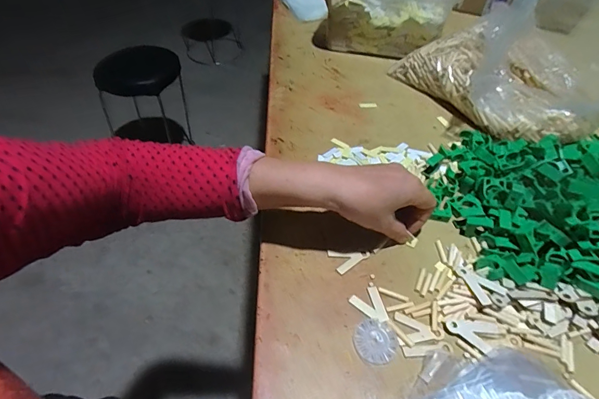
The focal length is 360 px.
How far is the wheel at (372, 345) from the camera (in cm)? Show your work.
Endpoints: (375, 318), (375, 365)
Real span ~ 4.3 cm
Span in the image = 365 - 318 = 47 px
Distance from the camera = focal length * real span / span in the image = 360 * 4.3 / 47 = 32.9 cm
